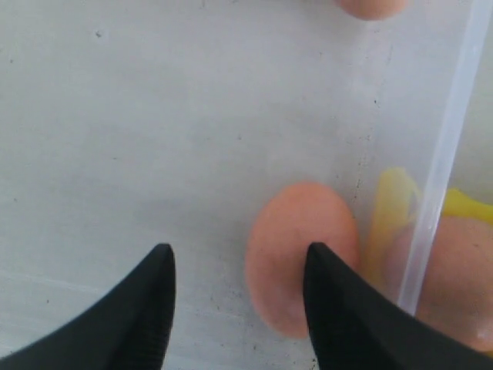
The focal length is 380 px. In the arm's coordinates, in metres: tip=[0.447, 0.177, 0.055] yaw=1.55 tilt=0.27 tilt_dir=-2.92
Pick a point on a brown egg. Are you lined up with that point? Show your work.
Brown egg: pixel (306, 213)
Where the gripper would land: (247, 245)
Gap right in the image ~ 0.022 m
Gap up in the image ~ 0.013 m
Image right, in the arm's axes = (cos(yaw), sin(yaw)) = (cos(1.55), sin(1.55)) = (0.021, 1.000)
Image up, in the arm's axes = (-sin(yaw), cos(yaw)) = (-1.000, 0.021)
Move = gap right * image right + gap up * image up = 0.022 * (0.021, 1.000) + 0.013 * (-1.000, 0.021) = (-0.013, 0.022) m
Target = tip + move = (0.447, 0.177) + (-0.013, 0.022) = (0.434, 0.199) m
Length of the move = sqrt((-0.013)**2 + 0.022**2) = 0.026 m
Lined up (within 0.02 m)? 0.026 >= 0.02, so no
